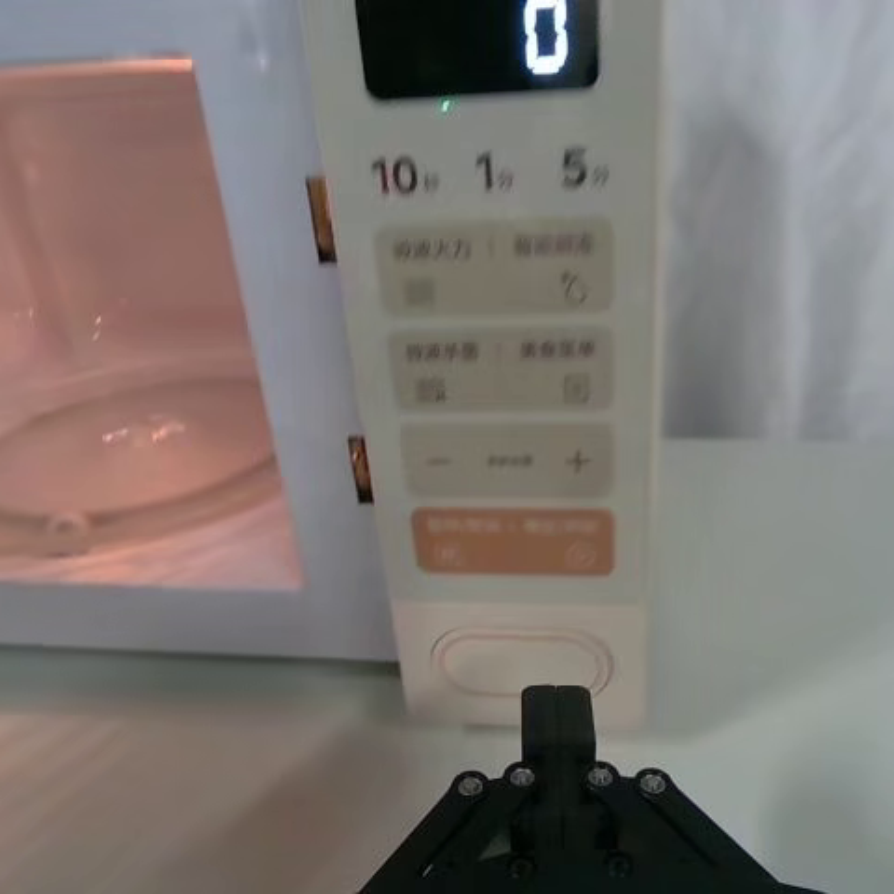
depth to the plain cream button at pixel 524,662	0.235 meters
the orange key at pixel 511,542 maximum length	0.059 meters
depth of the orange key at pixel 511,542	0.215 meters
